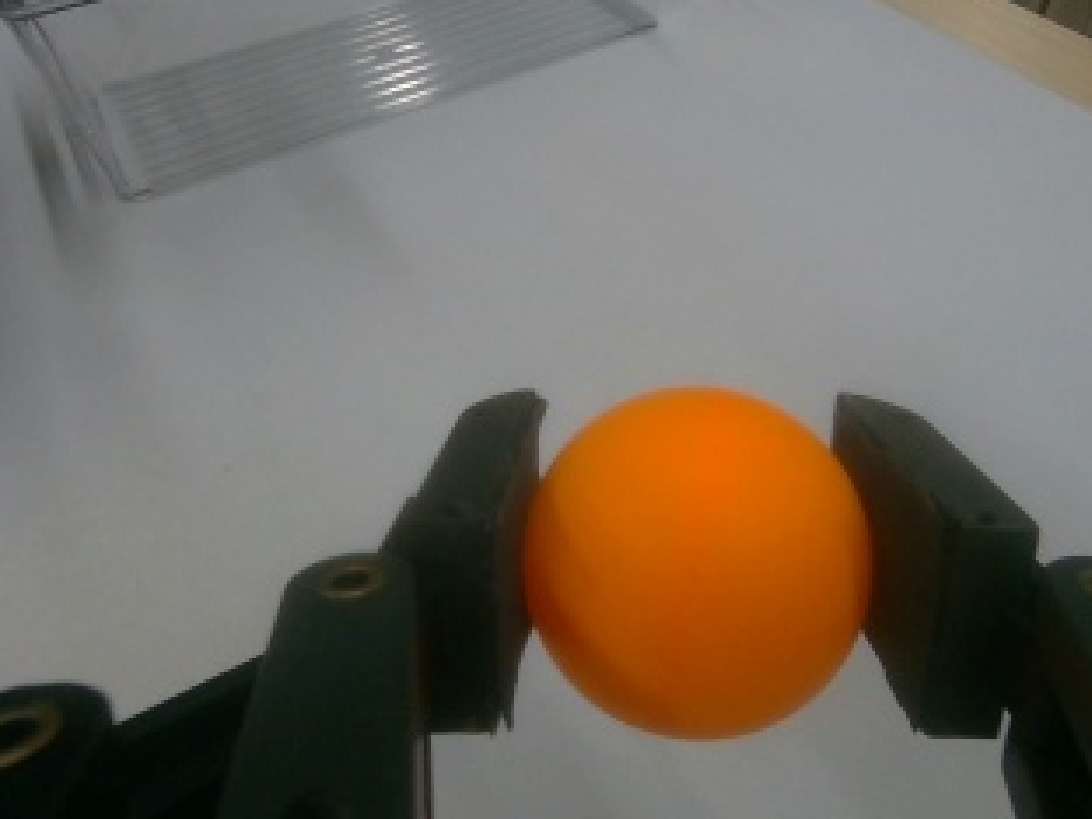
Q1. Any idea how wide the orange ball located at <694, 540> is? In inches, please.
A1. 1.4 inches

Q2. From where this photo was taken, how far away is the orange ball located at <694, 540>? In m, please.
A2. 0.071 metres

